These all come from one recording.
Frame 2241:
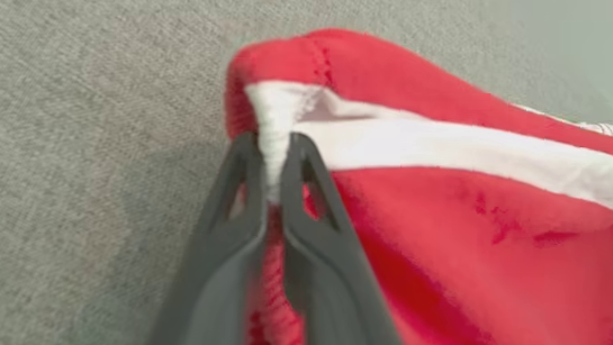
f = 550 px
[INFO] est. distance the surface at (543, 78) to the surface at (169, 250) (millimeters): 279
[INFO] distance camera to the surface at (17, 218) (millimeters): 106
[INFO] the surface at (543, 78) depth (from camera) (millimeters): 334
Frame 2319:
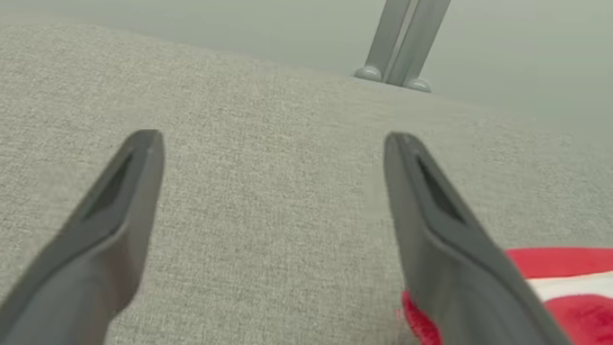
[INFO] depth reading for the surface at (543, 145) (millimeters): 421
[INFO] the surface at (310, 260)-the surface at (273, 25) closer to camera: surface at (310, 260)
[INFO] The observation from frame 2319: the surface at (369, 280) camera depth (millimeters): 263
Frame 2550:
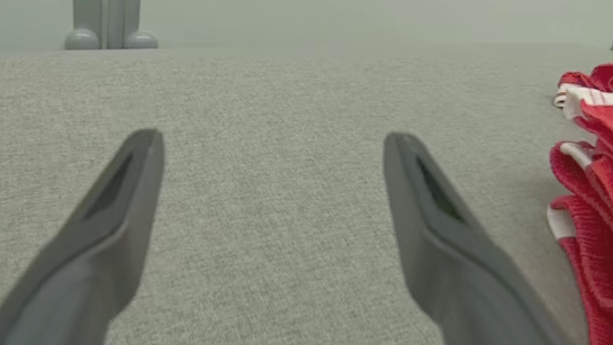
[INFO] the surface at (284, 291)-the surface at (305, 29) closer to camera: surface at (284, 291)
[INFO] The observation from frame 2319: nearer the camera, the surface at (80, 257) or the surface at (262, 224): surface at (80, 257)
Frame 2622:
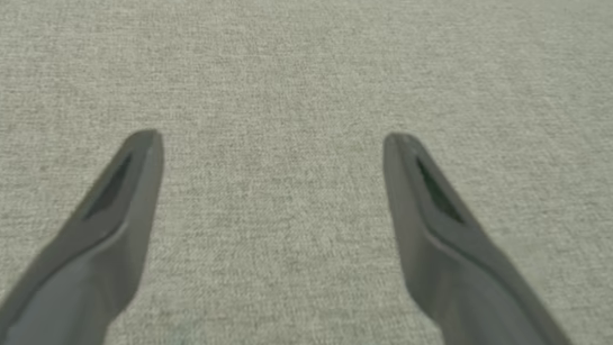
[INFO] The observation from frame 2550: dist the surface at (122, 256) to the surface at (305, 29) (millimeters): 706
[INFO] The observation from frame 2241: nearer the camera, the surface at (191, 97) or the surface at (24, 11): surface at (24, 11)
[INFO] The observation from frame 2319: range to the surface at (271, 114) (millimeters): 358
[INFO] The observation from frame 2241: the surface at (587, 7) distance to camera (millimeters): 712
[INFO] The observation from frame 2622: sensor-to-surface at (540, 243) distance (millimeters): 187
